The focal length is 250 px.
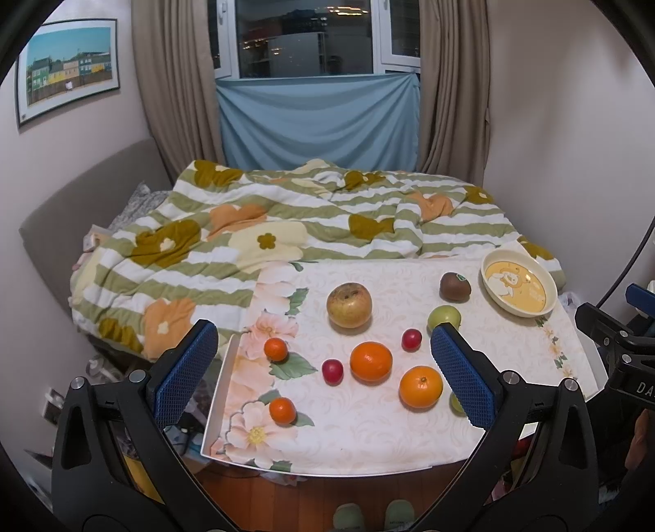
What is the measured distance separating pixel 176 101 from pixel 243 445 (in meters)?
1.64

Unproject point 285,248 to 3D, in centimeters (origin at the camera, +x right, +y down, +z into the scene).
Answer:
(-14.0, -0.7, 85.6)

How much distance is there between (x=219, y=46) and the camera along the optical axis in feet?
3.60

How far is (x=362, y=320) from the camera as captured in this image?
369 mm

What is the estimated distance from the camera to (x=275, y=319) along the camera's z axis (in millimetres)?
413

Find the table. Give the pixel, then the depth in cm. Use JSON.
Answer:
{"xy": [368, 450], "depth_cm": 23.7}

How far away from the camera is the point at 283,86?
131.0cm

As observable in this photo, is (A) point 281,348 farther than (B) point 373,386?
Yes

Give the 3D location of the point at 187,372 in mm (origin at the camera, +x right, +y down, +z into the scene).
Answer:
(-53, 47, 78)

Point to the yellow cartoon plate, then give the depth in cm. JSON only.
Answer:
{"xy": [519, 282], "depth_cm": 42.9}

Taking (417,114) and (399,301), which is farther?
(417,114)

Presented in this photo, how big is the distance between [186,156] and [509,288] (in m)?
1.72

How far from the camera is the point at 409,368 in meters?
0.33

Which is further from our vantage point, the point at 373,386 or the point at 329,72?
the point at 329,72

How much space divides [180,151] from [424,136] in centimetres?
155.7

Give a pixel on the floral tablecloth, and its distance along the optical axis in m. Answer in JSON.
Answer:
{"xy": [262, 295], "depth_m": 0.459}

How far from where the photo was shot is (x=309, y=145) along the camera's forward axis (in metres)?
1.55

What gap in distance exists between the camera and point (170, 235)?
0.89 m

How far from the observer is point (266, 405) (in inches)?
11.50

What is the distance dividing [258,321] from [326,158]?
140.3cm
